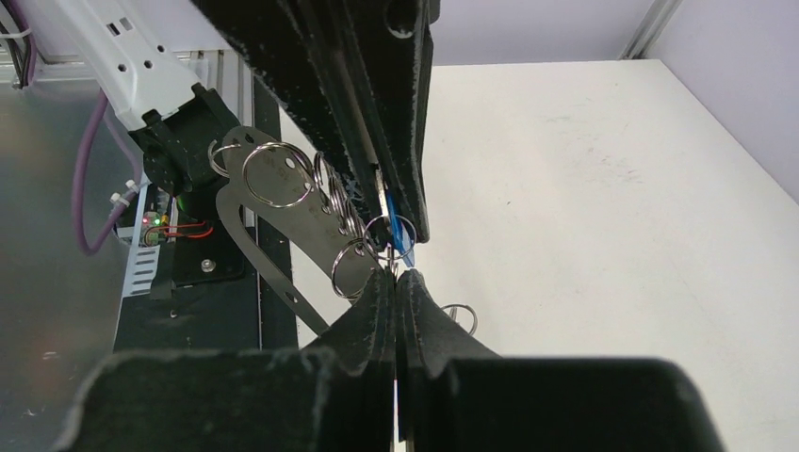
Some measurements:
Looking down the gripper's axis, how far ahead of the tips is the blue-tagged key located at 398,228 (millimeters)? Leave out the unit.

6

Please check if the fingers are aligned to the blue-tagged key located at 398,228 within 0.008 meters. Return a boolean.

False

